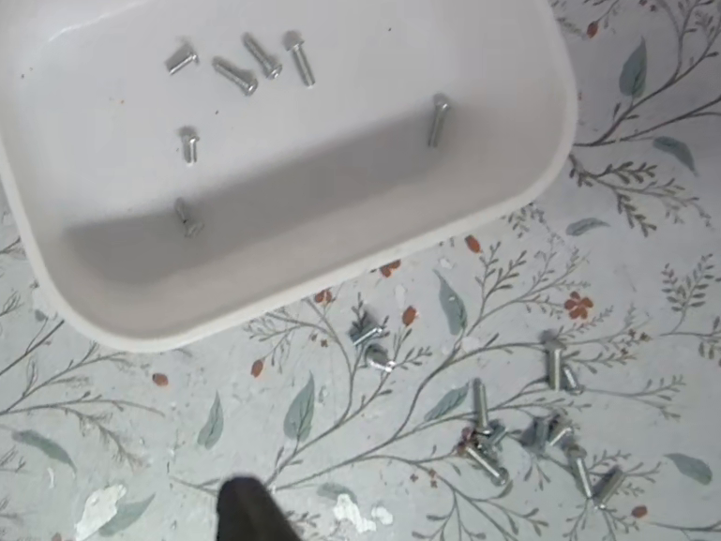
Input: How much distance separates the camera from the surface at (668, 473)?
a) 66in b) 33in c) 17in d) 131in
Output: c
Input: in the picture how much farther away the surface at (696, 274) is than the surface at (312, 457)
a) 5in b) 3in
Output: b
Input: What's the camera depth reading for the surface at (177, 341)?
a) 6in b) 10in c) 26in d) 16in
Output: b
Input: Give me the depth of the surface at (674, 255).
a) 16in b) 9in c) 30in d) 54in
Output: a
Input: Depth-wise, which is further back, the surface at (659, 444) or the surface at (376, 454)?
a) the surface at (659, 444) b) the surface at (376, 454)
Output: a
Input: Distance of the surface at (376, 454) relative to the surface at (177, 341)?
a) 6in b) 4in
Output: a
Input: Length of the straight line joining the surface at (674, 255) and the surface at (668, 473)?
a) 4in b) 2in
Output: a
